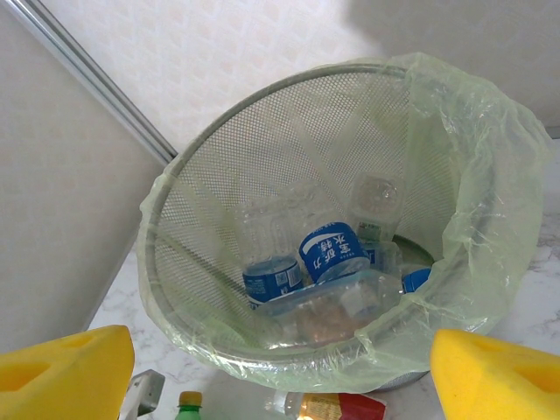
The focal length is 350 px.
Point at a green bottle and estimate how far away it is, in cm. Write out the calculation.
Pixel: (189, 400)
Edges: (178, 405), (200, 406)
Apparent size = √((200 − 178)² + (406 − 405)²) = 22 px
Actual size ≈ 2.7 cm
Distance from the camera = focal length × actual size ÷ apparent size = 350 × 2.7 ÷ 22 = 43.0 cm
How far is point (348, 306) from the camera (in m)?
0.29
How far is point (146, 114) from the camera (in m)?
0.80
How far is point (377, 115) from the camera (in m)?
0.32
